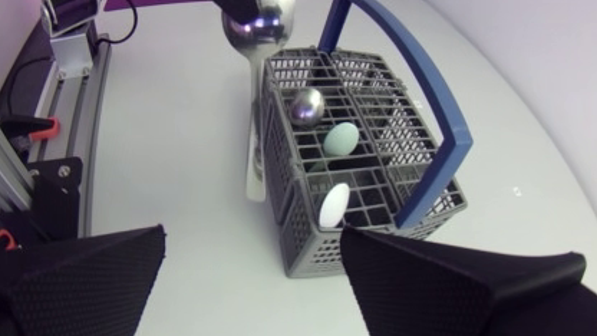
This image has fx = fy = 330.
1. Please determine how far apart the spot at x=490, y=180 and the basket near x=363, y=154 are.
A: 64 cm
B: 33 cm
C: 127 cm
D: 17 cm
B
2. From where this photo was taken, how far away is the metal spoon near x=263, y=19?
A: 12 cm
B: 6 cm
A
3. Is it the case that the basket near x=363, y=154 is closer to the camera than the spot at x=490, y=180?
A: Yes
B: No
A
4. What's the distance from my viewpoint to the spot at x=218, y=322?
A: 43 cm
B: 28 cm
B
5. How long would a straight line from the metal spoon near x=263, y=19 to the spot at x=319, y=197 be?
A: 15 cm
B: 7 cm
A
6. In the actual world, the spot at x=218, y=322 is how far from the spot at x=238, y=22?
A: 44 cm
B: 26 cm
B
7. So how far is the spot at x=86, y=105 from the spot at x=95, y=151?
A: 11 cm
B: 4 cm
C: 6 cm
C
